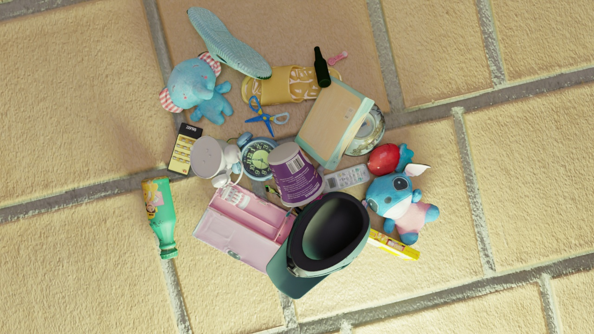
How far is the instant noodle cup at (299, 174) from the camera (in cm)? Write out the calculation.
Edge pixels: (286, 142), (307, 203)
Actual size ≈ 15.8 cm
Apparent size = √((307 − 286)² + (203 − 142)²) = 65 px
Focal length ≈ 430 px
Depth = focal length × actual size / apparent size = 430 × 15.8 / 65 = 104.5 cm
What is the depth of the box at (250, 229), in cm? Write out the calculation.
Edge pixels: (208, 204), (283, 243)
Actual size ≈ 22.1 cm
Apparent size = √((283 − 208)² + (243 − 204)²) = 85 px
Depth = focal length × actual size / apparent size = 430 × 22.1 / 85 = 111.8 cm
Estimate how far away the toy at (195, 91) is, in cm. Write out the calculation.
Edge pixels: (160, 91), (229, 91)
Actual size ≈ 17.1 cm
Apparent size = 229 − 160 = 69 px
Depth = focal length × actual size / apparent size = 430 × 17.1 / 69 = 106.6 cm
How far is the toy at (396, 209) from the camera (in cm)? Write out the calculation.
Edge pixels: (408, 163), (408, 245)
Actual size ≈ 21.2 cm
Apparent size = 245 − 163 = 82 px
Depth = focal length × actual size / apparent size = 430 × 21.2 / 82 = 111.2 cm
